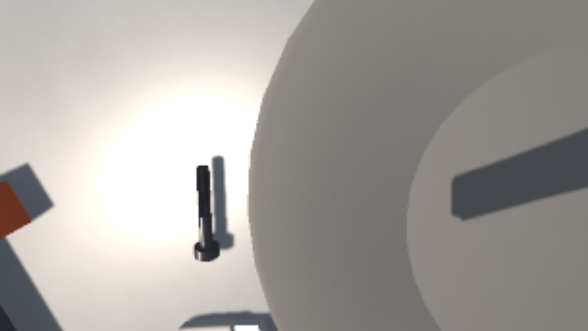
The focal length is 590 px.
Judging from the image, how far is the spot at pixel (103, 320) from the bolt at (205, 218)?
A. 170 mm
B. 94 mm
B
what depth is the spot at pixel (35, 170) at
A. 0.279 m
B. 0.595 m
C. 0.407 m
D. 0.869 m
A
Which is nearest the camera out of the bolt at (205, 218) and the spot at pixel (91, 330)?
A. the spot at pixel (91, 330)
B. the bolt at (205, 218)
B
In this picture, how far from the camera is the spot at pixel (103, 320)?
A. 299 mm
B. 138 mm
A
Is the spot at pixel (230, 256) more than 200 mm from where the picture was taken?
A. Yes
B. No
A
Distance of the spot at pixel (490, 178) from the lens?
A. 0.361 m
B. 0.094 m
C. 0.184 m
C
